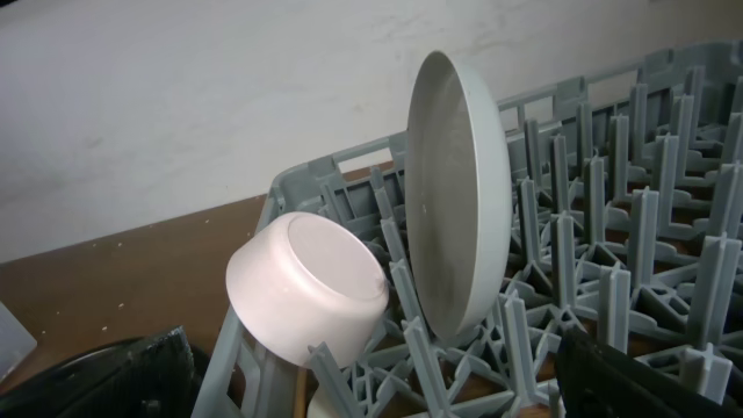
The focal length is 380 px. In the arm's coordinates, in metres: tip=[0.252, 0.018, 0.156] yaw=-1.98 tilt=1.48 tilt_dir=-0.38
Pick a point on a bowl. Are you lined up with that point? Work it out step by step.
Bowl: pixel (308, 285)
Going straight down, the gripper lands: below the picture
Gap right in the picture ≈ -0.055 m
Gap up in the picture ≈ 0.104 m
Picture right, in the arm's axes = (cos(yaw), sin(yaw)) = (cos(-1.98), sin(-1.98)) = (-0.398, -0.917)
Picture up, in the arm's axes = (-sin(yaw), cos(yaw)) = (0.917, -0.398)
Move = gap right * picture right + gap up * picture up = -0.055 * (-0.398, -0.917) + 0.104 * (0.917, -0.398) = (0.117, 0.009) m
Target = tip + move = (0.252, 0.018) + (0.117, 0.009) = (0.369, 0.027) m
Length of the move = sqrt(0.117^2 + 0.009^2) = 0.117 m
Lined up (within 0.02 m)? 0.117 >= 0.02, so no
